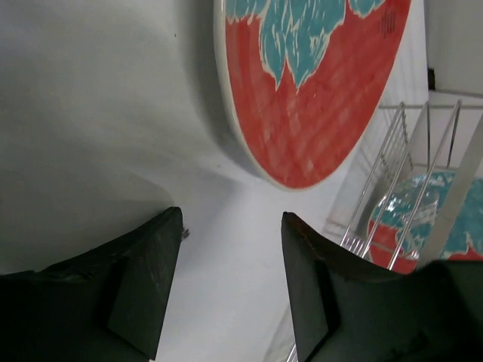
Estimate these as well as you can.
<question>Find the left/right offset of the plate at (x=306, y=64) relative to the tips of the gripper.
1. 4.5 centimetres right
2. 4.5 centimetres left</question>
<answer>1</answer>
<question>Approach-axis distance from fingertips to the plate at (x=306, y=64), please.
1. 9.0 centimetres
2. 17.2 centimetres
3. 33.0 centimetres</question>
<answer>1</answer>
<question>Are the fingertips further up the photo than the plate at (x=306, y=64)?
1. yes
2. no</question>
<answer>2</answer>
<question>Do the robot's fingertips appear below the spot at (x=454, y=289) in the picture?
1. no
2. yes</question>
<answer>1</answer>
